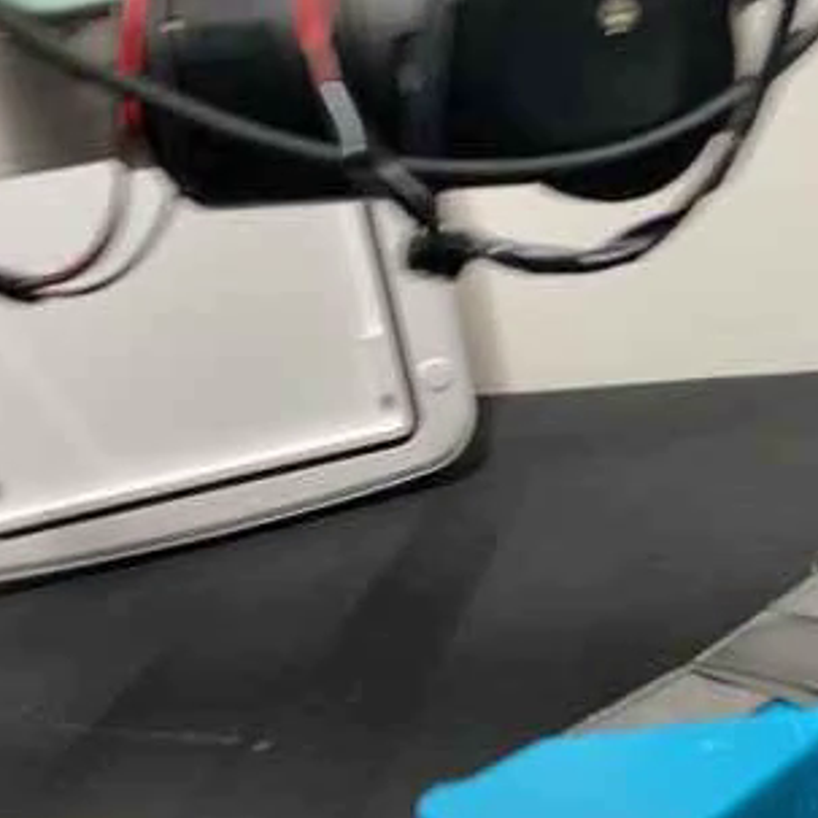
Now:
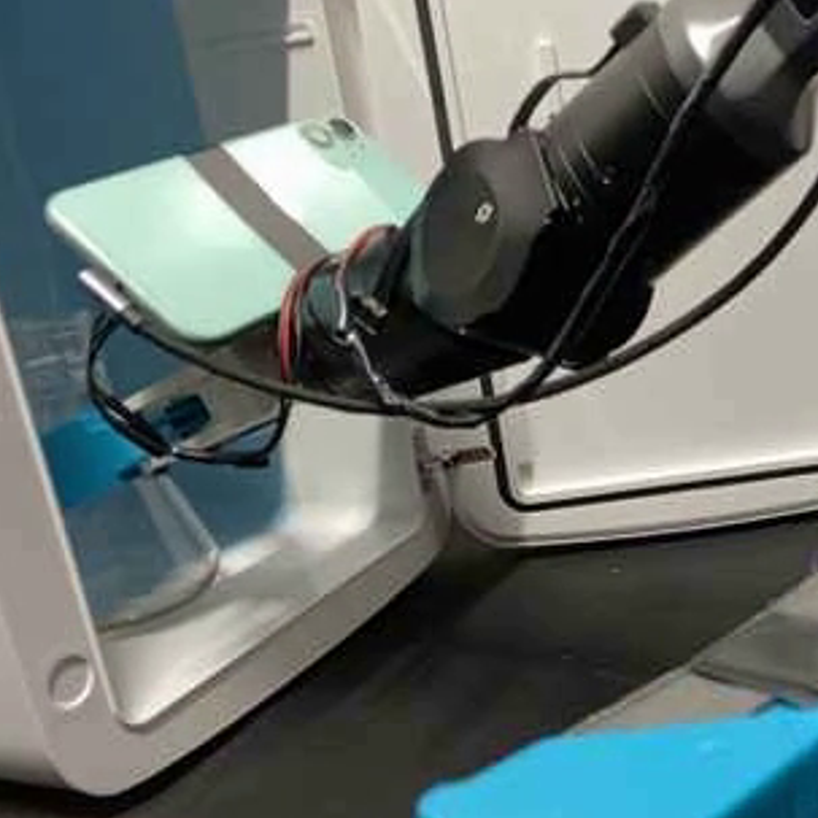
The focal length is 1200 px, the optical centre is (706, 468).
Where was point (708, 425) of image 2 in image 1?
[213, 419]
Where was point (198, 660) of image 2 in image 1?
out of view
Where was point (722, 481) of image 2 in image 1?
[237, 480]
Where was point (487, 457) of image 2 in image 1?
out of view
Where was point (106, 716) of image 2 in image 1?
out of view
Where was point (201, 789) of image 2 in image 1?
out of view
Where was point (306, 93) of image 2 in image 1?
out of view
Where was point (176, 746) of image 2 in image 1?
out of view
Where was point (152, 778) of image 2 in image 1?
out of view
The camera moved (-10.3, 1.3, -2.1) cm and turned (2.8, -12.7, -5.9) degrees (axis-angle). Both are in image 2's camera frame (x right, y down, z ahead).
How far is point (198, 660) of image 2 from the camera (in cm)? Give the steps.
Match in image 1: out of view, so can't triangulate
Depth by eye ~ 50.7 cm
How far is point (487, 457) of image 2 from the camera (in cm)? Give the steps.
Match in image 1: out of view, so can't triangulate
Depth by eye ~ 63.9 cm
